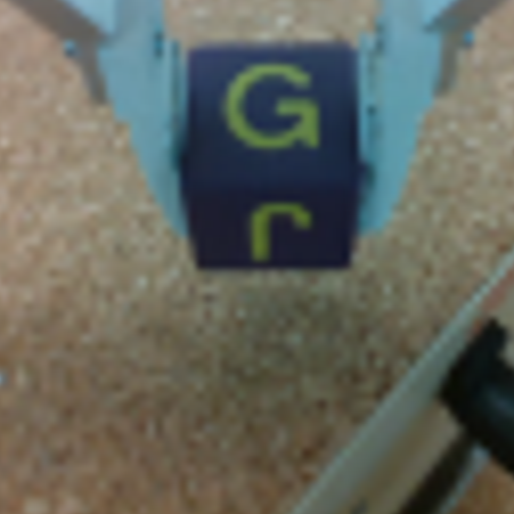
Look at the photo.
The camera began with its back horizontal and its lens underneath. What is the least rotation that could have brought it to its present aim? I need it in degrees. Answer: 33
